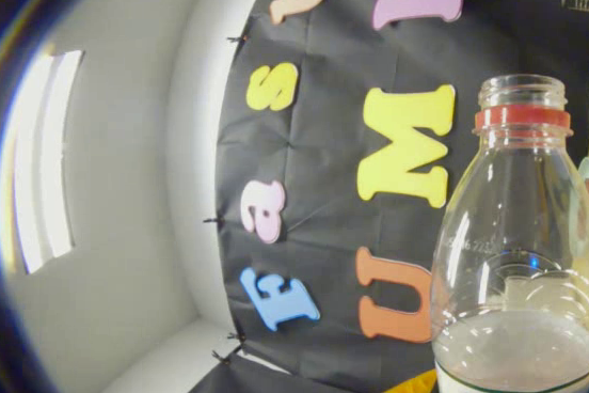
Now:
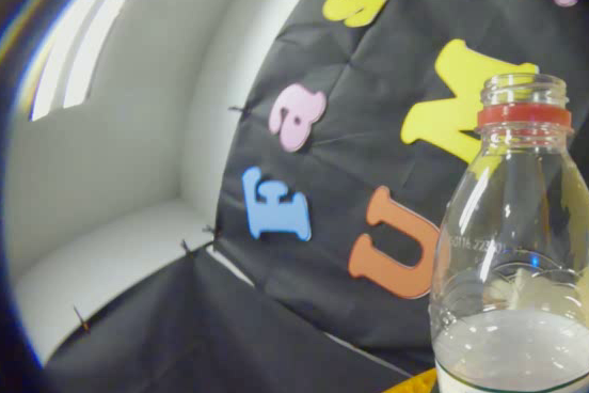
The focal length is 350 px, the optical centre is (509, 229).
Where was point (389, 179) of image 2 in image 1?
[365, 239]
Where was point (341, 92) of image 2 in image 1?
[293, 174]
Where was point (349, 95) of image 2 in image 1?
[301, 175]
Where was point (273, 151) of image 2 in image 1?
[257, 247]
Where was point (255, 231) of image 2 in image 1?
[271, 324]
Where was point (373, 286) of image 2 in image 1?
[390, 341]
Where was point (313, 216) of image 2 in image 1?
[314, 295]
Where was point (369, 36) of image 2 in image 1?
[297, 114]
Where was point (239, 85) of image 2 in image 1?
[204, 198]
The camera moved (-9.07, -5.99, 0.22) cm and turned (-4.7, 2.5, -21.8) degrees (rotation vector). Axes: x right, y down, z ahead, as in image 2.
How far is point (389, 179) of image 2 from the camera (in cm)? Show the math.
Match in image 1: (365, 239)
Lens distortion: too large to triangulate
Depth ~ 94.5 cm
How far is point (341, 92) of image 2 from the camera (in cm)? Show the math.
Match in image 1: (293, 174)
Lens distortion: too large to triangulate
Depth ~ 93.6 cm
